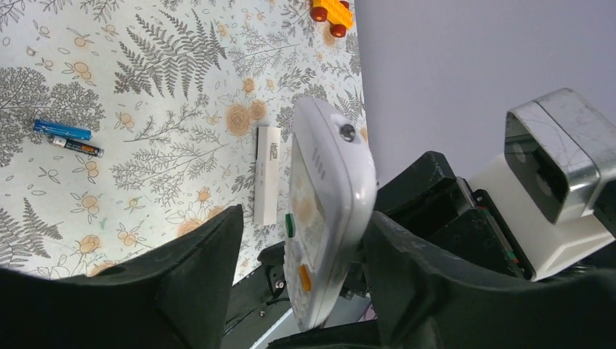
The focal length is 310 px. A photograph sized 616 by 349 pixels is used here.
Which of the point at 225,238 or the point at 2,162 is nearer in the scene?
the point at 225,238

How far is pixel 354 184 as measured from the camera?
0.101m

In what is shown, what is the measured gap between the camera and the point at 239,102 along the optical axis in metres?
0.454

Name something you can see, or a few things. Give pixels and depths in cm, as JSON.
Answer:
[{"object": "remote control", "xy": [330, 167], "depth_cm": 10.5}]

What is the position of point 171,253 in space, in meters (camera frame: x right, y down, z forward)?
(-0.041, 0.022, 0.092)

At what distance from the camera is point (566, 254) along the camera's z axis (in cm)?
13.4

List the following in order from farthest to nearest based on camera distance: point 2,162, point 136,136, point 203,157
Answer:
point 203,157, point 136,136, point 2,162

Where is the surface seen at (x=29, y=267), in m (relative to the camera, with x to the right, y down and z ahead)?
(-0.258, 0.082, 0.285)

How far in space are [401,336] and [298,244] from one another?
0.065 m

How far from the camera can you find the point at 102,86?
317 mm

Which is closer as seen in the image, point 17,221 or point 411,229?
point 411,229

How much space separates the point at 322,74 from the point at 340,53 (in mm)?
79

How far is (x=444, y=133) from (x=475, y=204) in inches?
22.07

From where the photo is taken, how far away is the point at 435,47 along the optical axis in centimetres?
62.4

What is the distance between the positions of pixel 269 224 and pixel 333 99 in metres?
0.296

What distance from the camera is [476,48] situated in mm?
581

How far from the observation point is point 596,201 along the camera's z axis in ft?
0.383

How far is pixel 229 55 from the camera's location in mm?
433
